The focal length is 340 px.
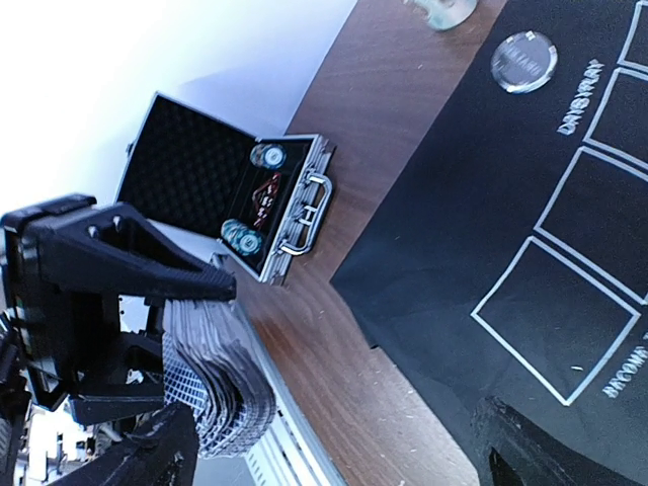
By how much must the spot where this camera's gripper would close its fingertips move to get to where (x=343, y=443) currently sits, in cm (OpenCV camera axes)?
(1.3, 14.0, 19.9)

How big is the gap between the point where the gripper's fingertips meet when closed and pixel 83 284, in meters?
0.10

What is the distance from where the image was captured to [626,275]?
0.502 ft

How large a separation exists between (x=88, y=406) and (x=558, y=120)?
34.3 centimetres

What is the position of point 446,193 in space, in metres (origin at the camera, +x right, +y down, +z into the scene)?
(0.100, -0.040, 0.282)

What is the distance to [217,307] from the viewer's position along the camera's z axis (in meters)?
0.14

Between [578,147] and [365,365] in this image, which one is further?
[365,365]

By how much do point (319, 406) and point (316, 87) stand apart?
1.624 feet

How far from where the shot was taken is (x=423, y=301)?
0.874 feet

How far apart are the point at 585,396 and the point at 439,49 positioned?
0.37m

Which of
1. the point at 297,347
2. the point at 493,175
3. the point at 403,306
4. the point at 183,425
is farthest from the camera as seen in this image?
the point at 297,347

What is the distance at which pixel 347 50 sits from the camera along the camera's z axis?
1.682 feet

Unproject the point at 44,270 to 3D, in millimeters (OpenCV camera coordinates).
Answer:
(-106, 11, 97)

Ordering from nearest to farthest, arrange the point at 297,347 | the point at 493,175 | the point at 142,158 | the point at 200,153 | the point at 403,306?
the point at 493,175 < the point at 403,306 < the point at 297,347 < the point at 142,158 < the point at 200,153

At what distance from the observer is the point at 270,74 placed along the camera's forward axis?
60.2 centimetres

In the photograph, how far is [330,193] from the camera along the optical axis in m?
0.42

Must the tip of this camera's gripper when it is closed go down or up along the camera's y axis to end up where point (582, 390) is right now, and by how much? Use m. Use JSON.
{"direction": "down", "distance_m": 0.035}

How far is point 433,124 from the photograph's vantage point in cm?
31.2

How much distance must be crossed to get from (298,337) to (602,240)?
0.33 m

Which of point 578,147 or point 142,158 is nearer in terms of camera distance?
point 578,147

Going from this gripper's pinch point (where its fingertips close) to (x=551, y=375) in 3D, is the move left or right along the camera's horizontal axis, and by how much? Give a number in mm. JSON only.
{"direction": "right", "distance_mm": 138}

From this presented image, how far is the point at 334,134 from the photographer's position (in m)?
0.47

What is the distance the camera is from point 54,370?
0.11 meters

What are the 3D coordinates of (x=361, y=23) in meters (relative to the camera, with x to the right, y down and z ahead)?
(0.056, -0.370, 0.505)

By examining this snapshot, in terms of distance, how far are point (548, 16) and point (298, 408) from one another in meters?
0.48

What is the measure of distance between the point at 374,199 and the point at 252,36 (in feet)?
1.43
